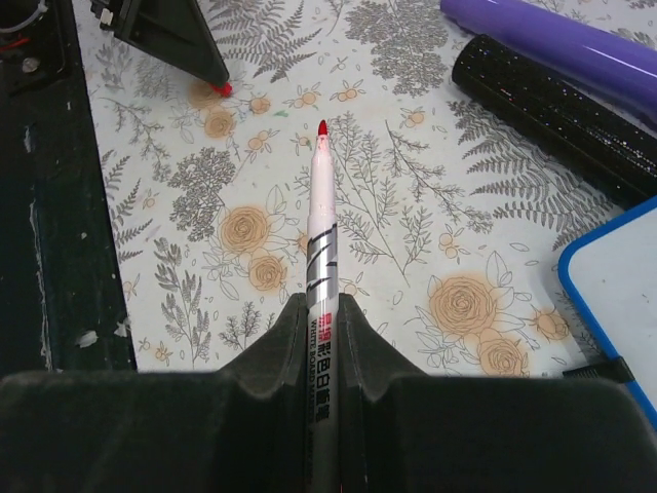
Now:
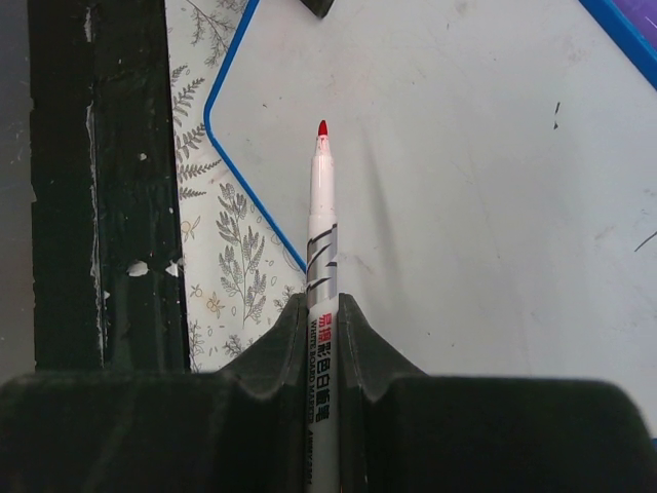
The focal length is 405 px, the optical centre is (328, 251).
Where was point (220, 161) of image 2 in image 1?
[152, 220]
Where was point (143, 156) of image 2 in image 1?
[83, 235]
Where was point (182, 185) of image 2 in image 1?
[120, 250]
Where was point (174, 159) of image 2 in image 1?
[110, 230]
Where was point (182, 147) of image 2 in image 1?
[116, 217]
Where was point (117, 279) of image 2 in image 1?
[69, 354]
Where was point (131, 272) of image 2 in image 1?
[82, 344]
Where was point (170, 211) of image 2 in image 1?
[113, 276]
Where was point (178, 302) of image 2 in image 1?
[129, 361]
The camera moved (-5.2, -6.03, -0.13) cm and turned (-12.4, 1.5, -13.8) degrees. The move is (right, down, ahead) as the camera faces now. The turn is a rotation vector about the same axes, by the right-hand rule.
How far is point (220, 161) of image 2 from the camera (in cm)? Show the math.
Same point in image 1: (152, 220)
Lens distortion: small
With the camera's turn undone = (152, 220) rotated by (12.4, -1.5, 13.8) degrees = (154, 83)
Disparity in y = 83 - 161 = -78 px
Pixels from centre = 83 - 251 = -168 px
Depth = (focal length * move down - pixels from centre * move ahead) / disparity = (405 * (-6.03) - (-168) * (-0.13)) / (-78) = (-2442.15 - 21.84) / (-78) = -2463.99 / (-78) = 31.6 cm
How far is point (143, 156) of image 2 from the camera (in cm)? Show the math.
Same point in image 1: (83, 235)
Lens distortion: small
With the camera's turn undone = (83, 235) rotated by (12.4, -1.5, 13.8) degrees = (78, 80)
Disparity in y = 80 - 156 = -76 px
Pixels from centre = 80 - 251 = -171 px
Depth = (focal length * move down - pixels from centre * move ahead) / disparity = (405 * (-6.03) - (-171) * (-0.13)) / (-76) = (-2442.15 - 22.23) / (-76) = -2464.38 / (-76) = 32.4 cm
